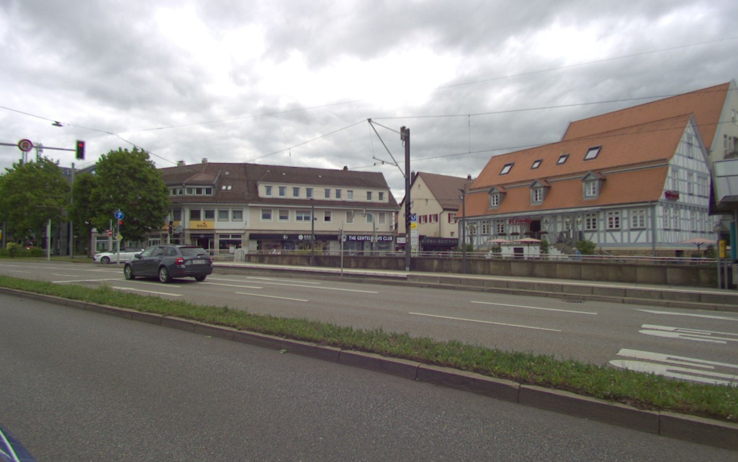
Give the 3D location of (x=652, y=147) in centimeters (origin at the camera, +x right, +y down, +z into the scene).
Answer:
(2156, -615, 3394)

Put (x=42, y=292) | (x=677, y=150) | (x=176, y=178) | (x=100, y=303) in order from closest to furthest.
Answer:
1. (x=100, y=303)
2. (x=42, y=292)
3. (x=677, y=150)
4. (x=176, y=178)

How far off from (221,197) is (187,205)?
4.09 meters

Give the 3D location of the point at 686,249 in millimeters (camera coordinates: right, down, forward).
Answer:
(23242, 1329, 32815)

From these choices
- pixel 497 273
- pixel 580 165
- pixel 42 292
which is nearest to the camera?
pixel 42 292

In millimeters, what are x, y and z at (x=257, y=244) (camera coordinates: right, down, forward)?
(-13612, 1580, 51586)

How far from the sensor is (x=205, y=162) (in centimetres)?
5754

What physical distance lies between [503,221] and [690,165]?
13.8m

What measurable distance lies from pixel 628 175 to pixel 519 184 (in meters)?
9.38

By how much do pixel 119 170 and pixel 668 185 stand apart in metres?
46.3

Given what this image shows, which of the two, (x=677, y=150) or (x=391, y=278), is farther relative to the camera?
(x=677, y=150)

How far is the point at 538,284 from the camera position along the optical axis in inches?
694

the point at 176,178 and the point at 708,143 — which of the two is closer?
the point at 708,143

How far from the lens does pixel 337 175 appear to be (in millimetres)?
61268

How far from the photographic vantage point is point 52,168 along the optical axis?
193 feet

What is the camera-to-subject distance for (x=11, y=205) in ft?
184

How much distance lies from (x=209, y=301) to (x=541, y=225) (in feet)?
117

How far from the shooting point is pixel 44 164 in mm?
57935

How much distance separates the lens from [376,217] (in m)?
57.9

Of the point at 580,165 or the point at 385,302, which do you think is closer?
the point at 385,302

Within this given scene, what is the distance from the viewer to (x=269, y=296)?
12.9 metres

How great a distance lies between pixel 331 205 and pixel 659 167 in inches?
1368

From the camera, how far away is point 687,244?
92.4 ft
